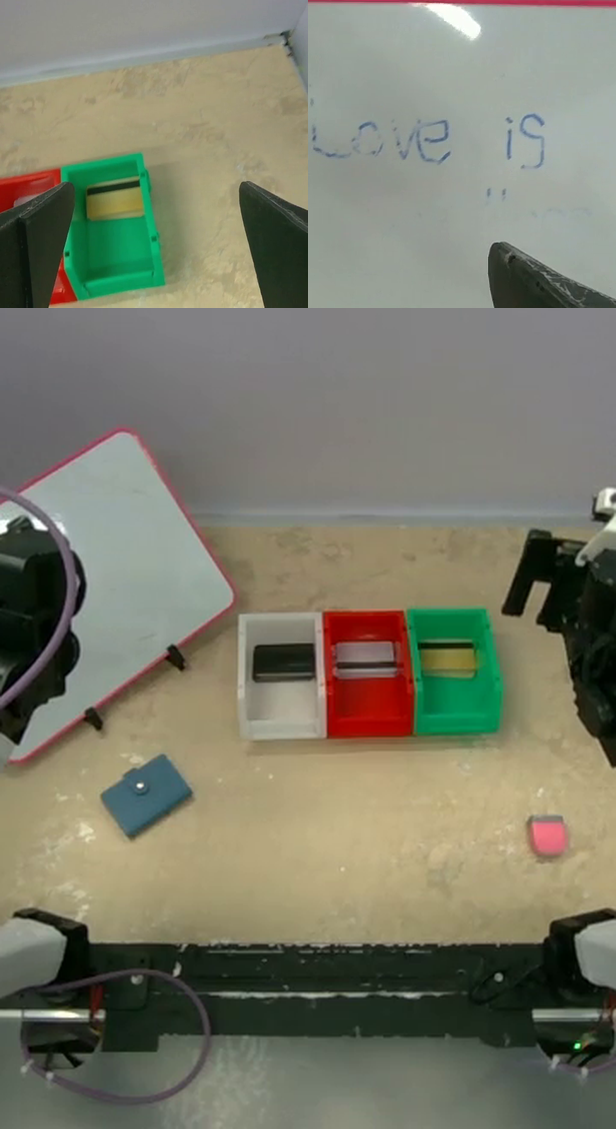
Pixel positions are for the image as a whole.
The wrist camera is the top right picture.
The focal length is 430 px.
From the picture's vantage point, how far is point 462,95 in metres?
0.365

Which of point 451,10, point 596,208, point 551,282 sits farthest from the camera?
point 596,208

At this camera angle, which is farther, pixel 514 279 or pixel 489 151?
pixel 489 151

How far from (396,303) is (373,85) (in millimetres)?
210

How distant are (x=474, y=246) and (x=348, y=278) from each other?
0.402ft

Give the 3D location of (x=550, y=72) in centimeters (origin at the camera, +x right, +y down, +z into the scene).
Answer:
(6.9, -6.6, 37.2)

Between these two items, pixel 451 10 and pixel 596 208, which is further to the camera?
pixel 596 208

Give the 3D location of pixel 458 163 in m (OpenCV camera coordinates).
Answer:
(-0.004, 0.009, 0.381)

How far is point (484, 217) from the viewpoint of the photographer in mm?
399

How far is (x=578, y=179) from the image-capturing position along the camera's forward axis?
402 millimetres

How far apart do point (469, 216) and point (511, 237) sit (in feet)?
0.151

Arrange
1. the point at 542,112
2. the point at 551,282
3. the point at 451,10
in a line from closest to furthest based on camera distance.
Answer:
the point at 551,282
the point at 451,10
the point at 542,112

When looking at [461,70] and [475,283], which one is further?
[475,283]

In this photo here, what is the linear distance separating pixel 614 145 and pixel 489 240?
13.4 centimetres

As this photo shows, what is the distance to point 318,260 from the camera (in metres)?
0.385

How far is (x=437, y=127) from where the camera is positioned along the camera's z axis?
36.9cm

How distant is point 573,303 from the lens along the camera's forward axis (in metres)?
0.094

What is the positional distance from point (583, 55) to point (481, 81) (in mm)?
82

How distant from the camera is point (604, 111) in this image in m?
0.388

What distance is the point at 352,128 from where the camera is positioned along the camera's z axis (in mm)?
357

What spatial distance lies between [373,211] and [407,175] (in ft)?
0.149

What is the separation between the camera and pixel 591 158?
398 mm

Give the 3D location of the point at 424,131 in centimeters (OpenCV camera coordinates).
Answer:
(-3.3, -1.9, 36.8)
